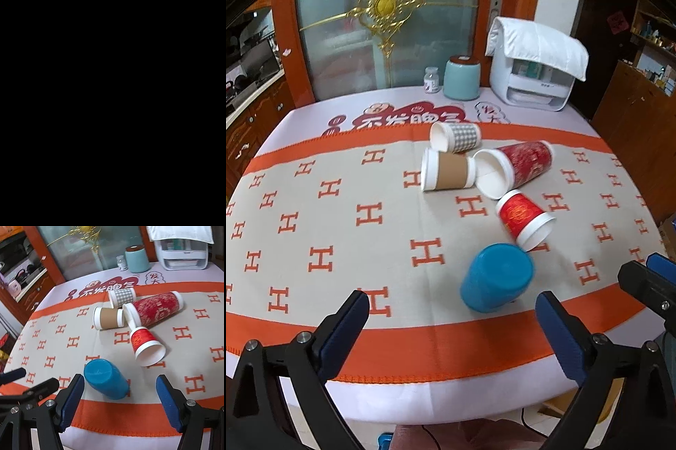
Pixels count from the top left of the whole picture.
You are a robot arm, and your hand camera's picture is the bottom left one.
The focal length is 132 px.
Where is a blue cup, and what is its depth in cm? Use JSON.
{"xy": [106, 379], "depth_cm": 22.5}
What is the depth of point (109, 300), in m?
0.54
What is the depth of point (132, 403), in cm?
28.5
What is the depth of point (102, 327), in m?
0.41
